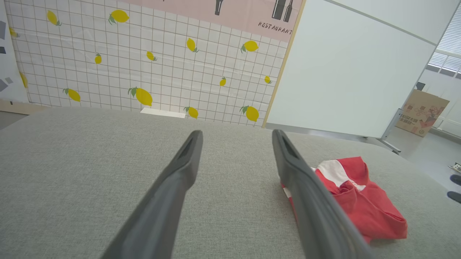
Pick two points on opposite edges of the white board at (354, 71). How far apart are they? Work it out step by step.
Physical size ≈ 75.5 cm
Opposite edges: (334, 131), (372, 19)
Size in pixels = √((372 − 334)² + (131 − 19)²) = 118 px
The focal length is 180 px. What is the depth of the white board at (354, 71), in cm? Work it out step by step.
Distance = focal length × physical size ÷ size in pixels = 180 × 75.5 ÷ 118 = 115.2 cm
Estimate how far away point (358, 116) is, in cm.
129.3
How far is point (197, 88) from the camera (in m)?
0.908
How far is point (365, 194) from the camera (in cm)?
25.4
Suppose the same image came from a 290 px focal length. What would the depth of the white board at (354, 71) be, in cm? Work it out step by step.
Distance = focal length × physical size ÷ size in pixels = 290 × 75.5 ÷ 118 = 185.6 cm
